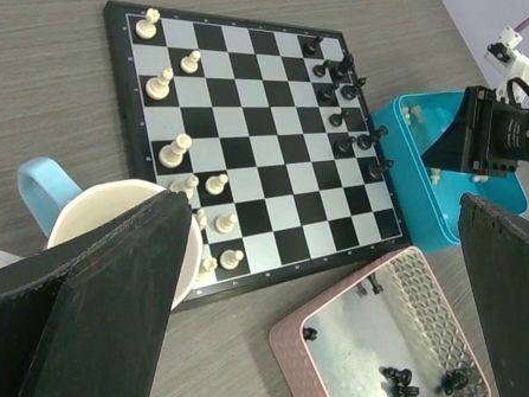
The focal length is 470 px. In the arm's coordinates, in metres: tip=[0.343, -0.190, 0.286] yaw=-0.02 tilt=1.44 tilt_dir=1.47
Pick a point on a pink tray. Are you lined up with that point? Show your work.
Pink tray: pixel (289, 347)
Going straight down, the gripper lands at: (123, 325)
Offset right in the picture ~ 0.126 m
Offset up in the picture ~ -0.008 m
Picture right, in the arm's axes = (cos(yaw), sin(yaw)) = (cos(-0.02), sin(-0.02)) = (1.000, -0.020)
Picture up, in the arm's axes = (-sin(yaw), cos(yaw)) = (0.020, 1.000)
Move = offset right * picture right + offset up * picture up = 0.126 * (1.000, -0.020) + (-0.008) * (0.020, 1.000) = (0.126, -0.011) m
New position = tip + move = (0.343, -0.190) + (0.126, -0.011) = (0.469, -0.201) m
Distance to move = sqrt(0.126**2 + (-0.011)**2) = 0.126 m
Lined up (within 0.02 m)? 0.126 >= 0.02, so no
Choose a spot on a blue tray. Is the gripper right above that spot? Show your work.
Blue tray: pixel (423, 202)
Going straight down, the gripper lands at: (123, 325)
Offset right in the picture ~ 0.279 m
Offset up in the picture ~ 0.153 m
Picture right, in the arm's axes = (cos(yaw), sin(yaw)) = (cos(-0.02), sin(-0.02)) = (1.000, -0.020)
Picture up, in the arm's axes = (-sin(yaw), cos(yaw)) = (0.020, 1.000)
Move = offset right * picture right + offset up * picture up = 0.279 * (1.000, -0.020) + 0.153 * (0.020, 1.000) = (0.282, 0.147) m
New position = tip + move = (0.343, -0.190) + (0.282, 0.147) = (0.625, -0.043) m
Distance to move = sqrt(0.282**2 + 0.147**2) = 0.318 m
Lined up (within 0.02 m)? 0.318 >= 0.02, so no
